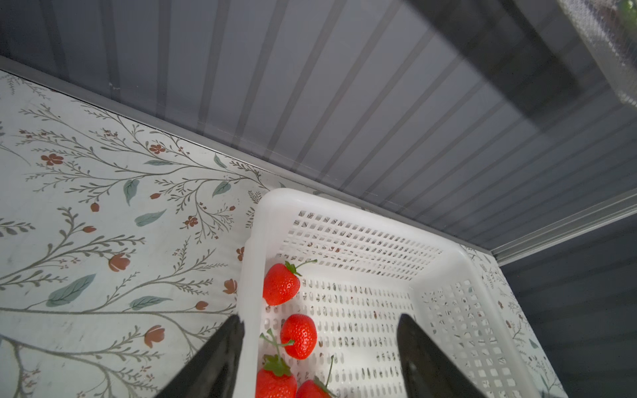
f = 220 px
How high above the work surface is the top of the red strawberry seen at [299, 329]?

Its top is 4.1 cm up.

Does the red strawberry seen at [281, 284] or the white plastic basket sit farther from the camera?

The white plastic basket is more distant.

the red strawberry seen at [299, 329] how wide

Close to 3.8 cm.

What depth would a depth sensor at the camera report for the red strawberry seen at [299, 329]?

It's roughly 22.7 cm from the lens.

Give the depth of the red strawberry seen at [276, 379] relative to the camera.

The camera is 19.6 cm from the red strawberry seen at [276, 379].

